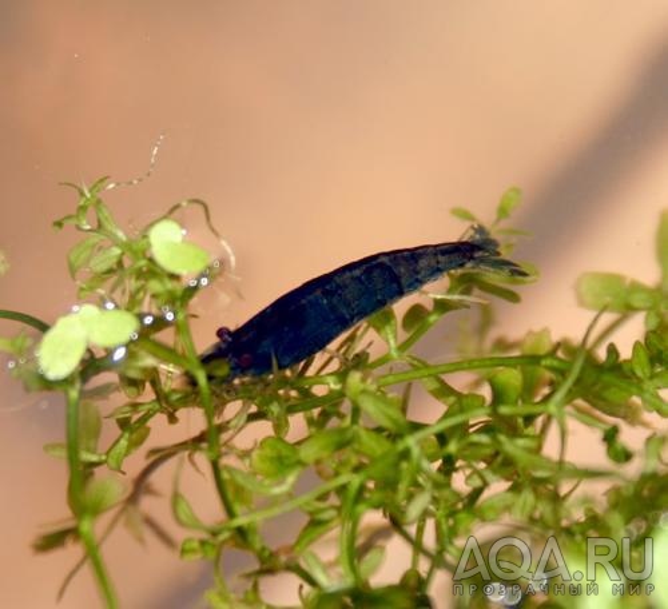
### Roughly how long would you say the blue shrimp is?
2.4 cm.

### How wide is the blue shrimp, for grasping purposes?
0.4 cm.

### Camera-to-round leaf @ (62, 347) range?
7.1 cm.

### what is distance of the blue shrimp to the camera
9.4 cm.

